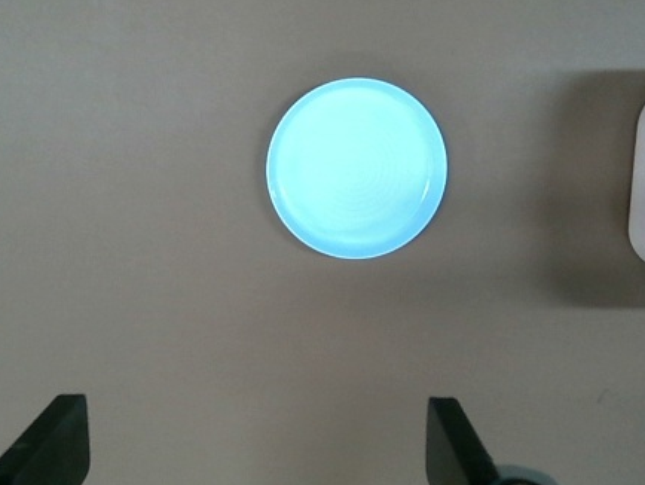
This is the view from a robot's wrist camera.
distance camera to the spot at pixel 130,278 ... 616 millimetres.
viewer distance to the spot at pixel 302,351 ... 644 millimetres.
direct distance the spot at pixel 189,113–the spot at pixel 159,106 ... 32 millimetres.
